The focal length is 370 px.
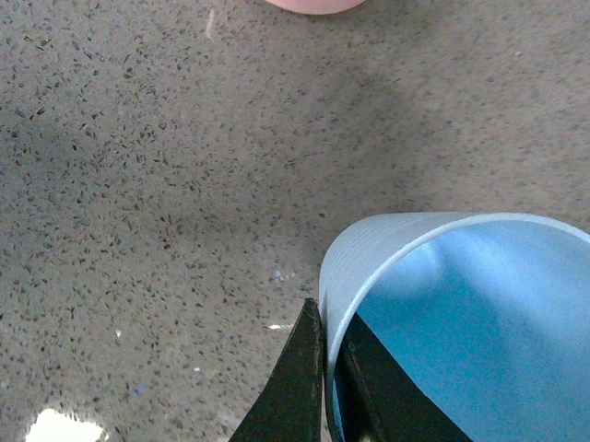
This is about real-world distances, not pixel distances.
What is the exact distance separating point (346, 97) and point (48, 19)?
0.135m

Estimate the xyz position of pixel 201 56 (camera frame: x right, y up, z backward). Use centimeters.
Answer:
(-4.3, 7.8, -16.8)

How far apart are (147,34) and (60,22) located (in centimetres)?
3.5

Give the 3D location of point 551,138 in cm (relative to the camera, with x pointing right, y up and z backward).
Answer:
(15.1, 5.1, -21.4)

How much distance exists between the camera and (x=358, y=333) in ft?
0.269

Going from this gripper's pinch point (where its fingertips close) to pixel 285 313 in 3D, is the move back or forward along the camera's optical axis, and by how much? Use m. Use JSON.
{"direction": "forward", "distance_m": 0.069}

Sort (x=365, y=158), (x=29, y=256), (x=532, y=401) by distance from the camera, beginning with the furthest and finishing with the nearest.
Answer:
(x=365, y=158), (x=29, y=256), (x=532, y=401)

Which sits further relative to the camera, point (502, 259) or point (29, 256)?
point (29, 256)

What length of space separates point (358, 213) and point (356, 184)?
0.047 ft

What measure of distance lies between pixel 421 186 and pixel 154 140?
0.133 m

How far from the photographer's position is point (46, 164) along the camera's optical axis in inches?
5.92

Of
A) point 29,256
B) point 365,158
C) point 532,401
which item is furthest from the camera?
point 365,158

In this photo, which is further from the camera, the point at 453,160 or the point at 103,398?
the point at 453,160

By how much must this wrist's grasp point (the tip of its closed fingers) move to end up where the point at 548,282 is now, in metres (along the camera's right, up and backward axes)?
(0.064, 0.006, -0.003)

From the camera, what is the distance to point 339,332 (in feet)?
0.249

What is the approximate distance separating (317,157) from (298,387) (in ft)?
0.421

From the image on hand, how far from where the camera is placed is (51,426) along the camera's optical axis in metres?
0.145

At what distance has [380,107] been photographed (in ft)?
0.618

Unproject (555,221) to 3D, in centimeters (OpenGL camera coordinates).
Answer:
(5.7, 0.1, -7.9)

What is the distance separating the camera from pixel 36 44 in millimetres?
153

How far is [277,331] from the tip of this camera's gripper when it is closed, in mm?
75

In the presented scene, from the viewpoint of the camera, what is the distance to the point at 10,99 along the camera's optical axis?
0.149 metres

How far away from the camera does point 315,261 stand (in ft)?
0.573

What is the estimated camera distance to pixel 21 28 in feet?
0.498

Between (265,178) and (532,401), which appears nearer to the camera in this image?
(532,401)

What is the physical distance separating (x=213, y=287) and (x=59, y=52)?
120 millimetres

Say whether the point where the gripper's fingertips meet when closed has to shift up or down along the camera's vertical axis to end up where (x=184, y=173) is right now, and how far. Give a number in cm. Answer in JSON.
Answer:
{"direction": "up", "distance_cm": 4.6}
